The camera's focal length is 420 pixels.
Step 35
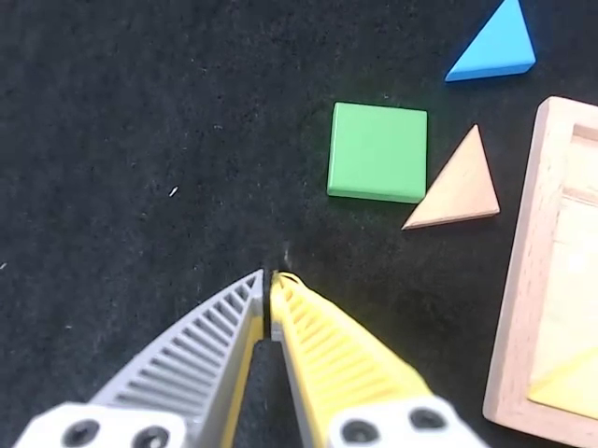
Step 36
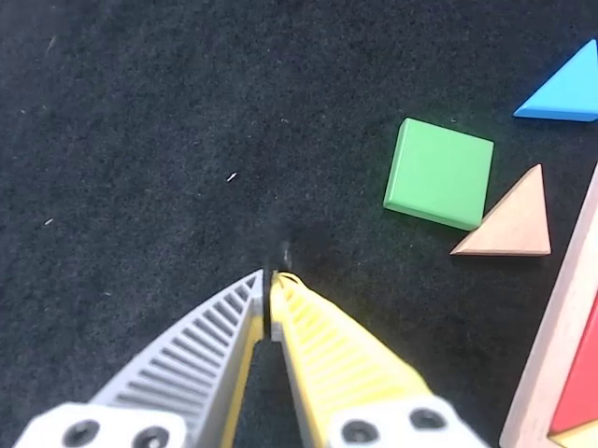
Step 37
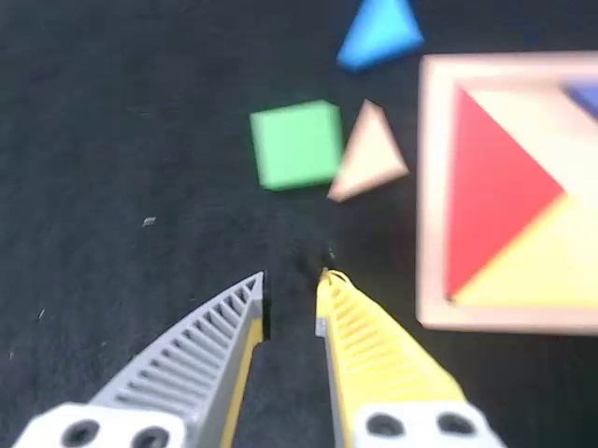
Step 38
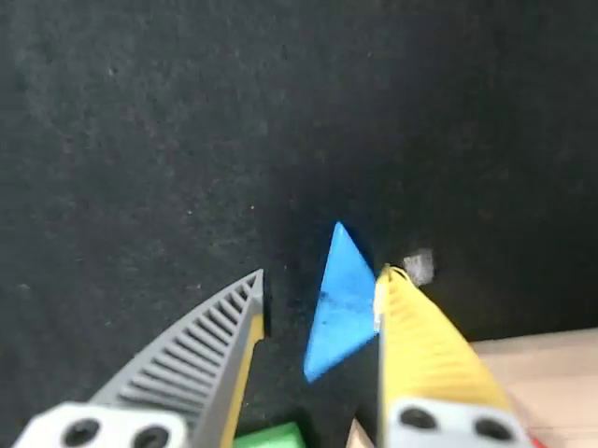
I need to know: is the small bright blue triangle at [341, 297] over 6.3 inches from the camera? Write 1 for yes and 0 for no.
0

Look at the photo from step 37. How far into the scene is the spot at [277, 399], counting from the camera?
7.5 inches.

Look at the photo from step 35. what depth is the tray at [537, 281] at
5.7 inches.

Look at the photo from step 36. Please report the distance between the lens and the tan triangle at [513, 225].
6.1 inches.

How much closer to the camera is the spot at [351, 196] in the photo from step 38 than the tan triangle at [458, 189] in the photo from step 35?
1.4 inches.

